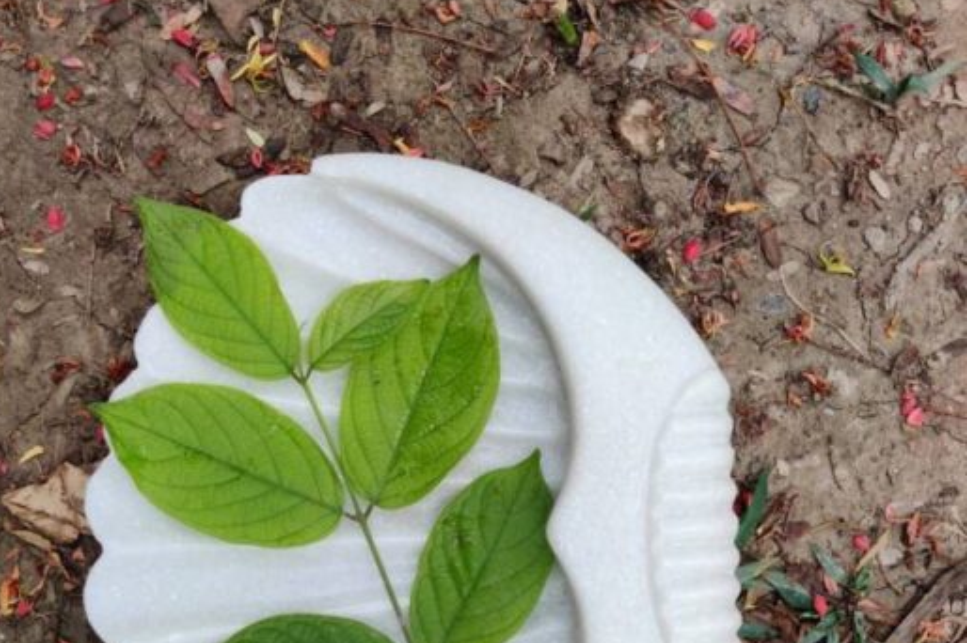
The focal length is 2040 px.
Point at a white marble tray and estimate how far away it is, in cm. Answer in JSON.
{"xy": [576, 640], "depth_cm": 67.5}
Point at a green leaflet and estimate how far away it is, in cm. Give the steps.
Position in the image: (422, 393)
Edge pixels: (367, 501), (478, 260)
Size in pixels = sqrt((478 - 367)^2 + (501 - 260)^2) = 265 px
Actual size: about 8.6 cm
Depth = focal length * actual size / size in pixels = 2040 * 8.6 / 265 = 66.2 cm
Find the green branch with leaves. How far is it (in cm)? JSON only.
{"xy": [337, 478], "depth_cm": 67.4}
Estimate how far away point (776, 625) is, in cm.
78.0
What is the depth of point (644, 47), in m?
0.776
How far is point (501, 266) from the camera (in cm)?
67.8
